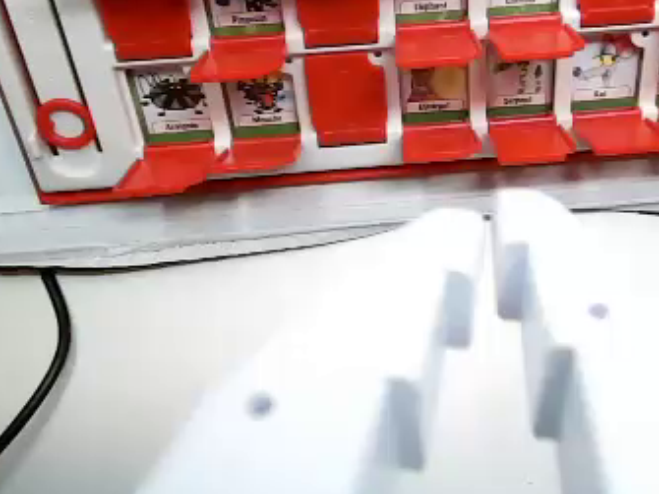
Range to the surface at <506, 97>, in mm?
About 245 millimeters.

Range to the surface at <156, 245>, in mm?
About 277 millimeters.

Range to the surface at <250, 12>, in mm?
About 228 millimeters.

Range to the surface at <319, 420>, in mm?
About 65 millimeters.

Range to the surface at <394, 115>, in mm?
About 244 millimeters.

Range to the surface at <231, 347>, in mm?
About 277 millimeters.

